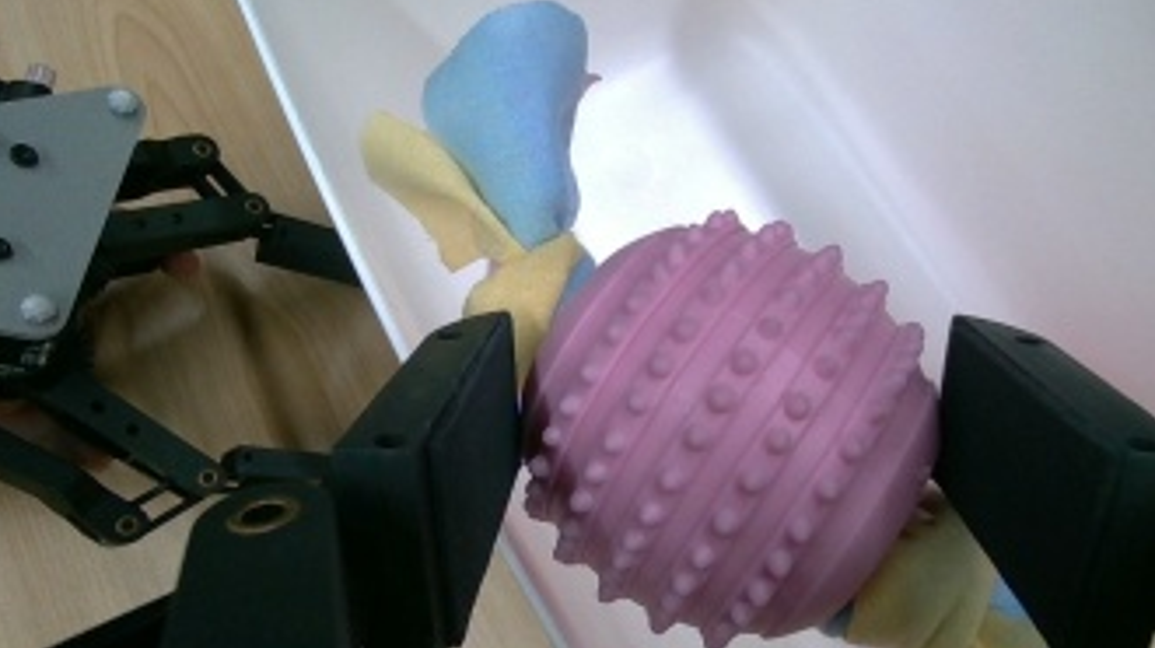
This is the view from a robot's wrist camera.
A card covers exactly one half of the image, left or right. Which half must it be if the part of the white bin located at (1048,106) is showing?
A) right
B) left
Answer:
B
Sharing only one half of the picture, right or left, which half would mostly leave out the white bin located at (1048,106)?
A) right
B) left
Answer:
B
